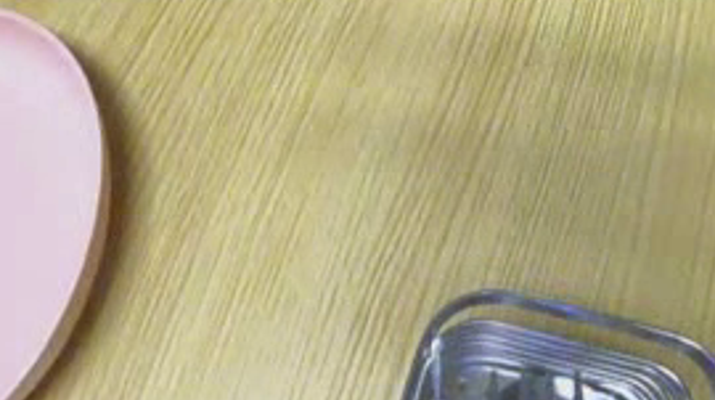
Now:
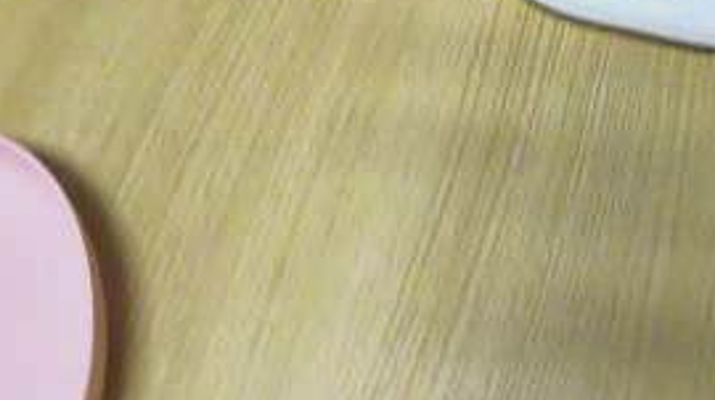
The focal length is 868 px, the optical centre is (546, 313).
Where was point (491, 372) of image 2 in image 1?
[491, 252]
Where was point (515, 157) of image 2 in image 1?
[520, 57]
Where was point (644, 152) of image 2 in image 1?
[644, 61]
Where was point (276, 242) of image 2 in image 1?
[284, 126]
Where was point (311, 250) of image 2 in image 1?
[318, 134]
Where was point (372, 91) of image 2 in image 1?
out of view
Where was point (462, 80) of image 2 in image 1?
out of view
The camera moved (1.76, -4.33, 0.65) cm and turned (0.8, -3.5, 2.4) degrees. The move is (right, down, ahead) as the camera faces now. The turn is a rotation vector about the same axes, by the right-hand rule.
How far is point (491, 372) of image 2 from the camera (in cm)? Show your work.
Same point in image 1: (491, 252)
Lens distortion: too large to triangulate
Estimated depth: about 30.2 cm
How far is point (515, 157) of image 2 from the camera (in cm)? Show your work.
Same point in image 1: (520, 57)
Lens distortion: too large to triangulate
Estimated depth: about 32.8 cm
